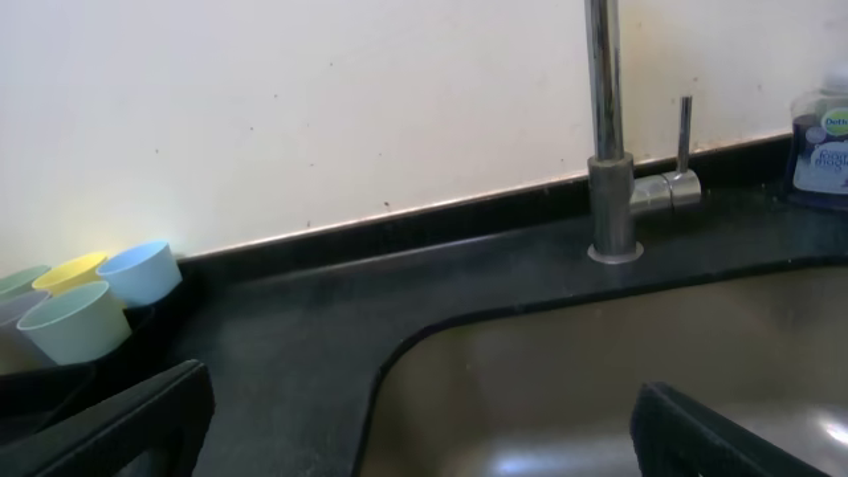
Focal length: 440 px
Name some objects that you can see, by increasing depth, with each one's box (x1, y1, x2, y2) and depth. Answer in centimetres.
chrome faucet: [586, 0, 701, 264], 36.6 cm
hand soap bottle: [784, 64, 848, 211], 38.6 cm
light green cup: [17, 281, 131, 364], 38.8 cm
black tray: [0, 269, 204, 445], 39.6 cm
metal sink: [360, 268, 848, 477], 40.0 cm
blue cup: [97, 241, 182, 307], 46.2 cm
yellow cup: [32, 253, 107, 297], 50.7 cm

